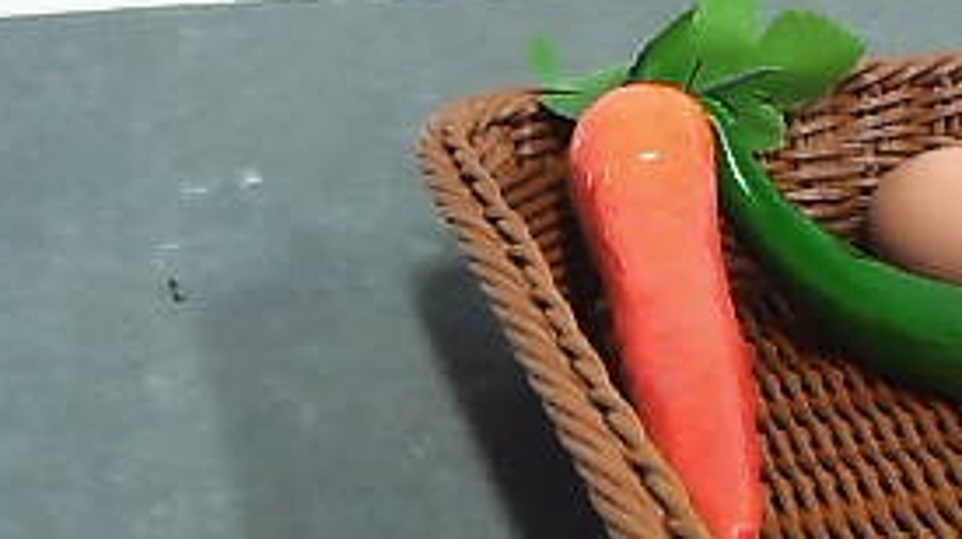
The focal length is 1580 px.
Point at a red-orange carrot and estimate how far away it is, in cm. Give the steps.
Position in the image: (641, 159)
Edges: (612, 334), (733, 315)
Size in pixels = √((733 - 612)² + (334 - 315)²) = 122 px
Real size ≈ 2.8 cm
Depth = focal length × real size / size in pixels = 1580 × 2.8 / 122 = 36.3 cm
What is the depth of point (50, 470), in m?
0.40
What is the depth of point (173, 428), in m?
0.42
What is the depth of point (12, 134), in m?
0.60
